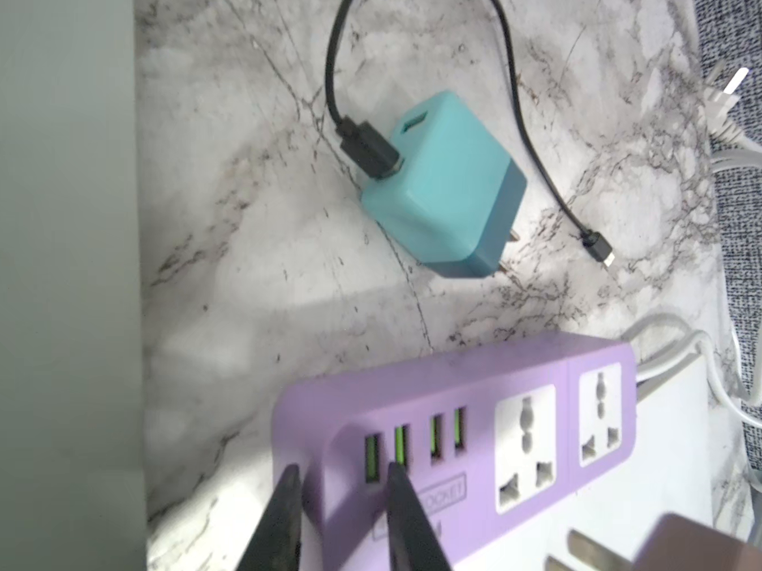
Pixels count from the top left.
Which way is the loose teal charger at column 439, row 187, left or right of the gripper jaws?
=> Looks like right.
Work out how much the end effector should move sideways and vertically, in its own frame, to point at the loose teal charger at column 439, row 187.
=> It's 1.1 in to the right and 2.3 in up.
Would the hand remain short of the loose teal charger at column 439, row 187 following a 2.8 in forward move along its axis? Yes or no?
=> no
